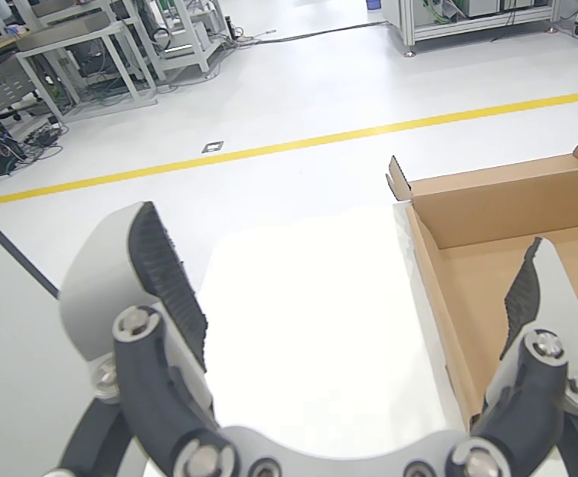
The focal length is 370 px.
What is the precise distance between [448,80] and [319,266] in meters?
2.37

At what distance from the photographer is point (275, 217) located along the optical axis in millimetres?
1701

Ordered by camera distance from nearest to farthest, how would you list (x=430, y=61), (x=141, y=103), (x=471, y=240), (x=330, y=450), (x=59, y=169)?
(x=330, y=450), (x=471, y=240), (x=430, y=61), (x=59, y=169), (x=141, y=103)

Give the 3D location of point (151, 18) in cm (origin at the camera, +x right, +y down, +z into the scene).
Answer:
(-131.6, -209.9, 354.2)

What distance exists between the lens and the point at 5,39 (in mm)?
3243

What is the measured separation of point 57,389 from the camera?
1.908ft

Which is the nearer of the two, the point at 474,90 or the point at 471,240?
the point at 471,240

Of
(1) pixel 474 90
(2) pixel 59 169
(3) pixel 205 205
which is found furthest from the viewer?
(2) pixel 59 169

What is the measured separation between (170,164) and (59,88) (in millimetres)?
2376

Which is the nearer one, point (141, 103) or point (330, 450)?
point (330, 450)

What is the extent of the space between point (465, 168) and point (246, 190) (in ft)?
3.54

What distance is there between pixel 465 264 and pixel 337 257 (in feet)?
0.47

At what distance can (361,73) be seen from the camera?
2.67 metres

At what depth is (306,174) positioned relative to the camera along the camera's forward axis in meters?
1.89

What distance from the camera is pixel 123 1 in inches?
127.88

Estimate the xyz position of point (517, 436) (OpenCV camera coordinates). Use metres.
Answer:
(0.042, 0.037, 0.062)

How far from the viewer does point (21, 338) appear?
0.54 metres

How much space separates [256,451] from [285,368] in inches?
11.48

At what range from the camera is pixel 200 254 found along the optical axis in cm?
164.5

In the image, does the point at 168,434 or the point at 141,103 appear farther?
the point at 141,103

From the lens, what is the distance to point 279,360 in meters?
0.35

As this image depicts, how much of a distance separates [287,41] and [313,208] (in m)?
2.83

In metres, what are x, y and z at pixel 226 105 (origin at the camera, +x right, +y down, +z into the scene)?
(-0.482, -1.026, 2.858)
